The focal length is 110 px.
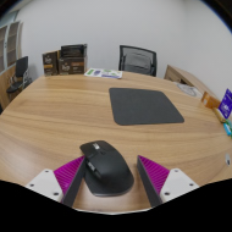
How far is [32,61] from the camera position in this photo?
57.59 inches

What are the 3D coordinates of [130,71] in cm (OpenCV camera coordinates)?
(13.4, -41.9, 94.0)

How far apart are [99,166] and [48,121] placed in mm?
207

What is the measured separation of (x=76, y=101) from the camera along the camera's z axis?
334 mm

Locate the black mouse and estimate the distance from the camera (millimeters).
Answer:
(104,167), 143 millimeters

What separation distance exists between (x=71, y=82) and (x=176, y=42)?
1.815 meters

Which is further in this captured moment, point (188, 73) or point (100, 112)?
point (188, 73)

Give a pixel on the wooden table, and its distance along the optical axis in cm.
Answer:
(61,122), 25.9 cm

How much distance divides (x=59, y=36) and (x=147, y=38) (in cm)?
146.9

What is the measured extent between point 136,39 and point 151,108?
1.521m

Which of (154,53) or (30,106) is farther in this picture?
(154,53)

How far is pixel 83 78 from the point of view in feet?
1.586

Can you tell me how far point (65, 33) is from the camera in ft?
3.986

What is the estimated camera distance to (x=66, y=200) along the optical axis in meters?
0.062

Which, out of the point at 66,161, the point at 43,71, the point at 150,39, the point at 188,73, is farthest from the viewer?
the point at 43,71

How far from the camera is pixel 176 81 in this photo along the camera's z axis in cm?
104.9

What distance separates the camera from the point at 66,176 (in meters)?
0.095

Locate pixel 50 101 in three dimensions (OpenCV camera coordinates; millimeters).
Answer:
(-228, -50, 322)

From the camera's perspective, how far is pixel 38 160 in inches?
6.60
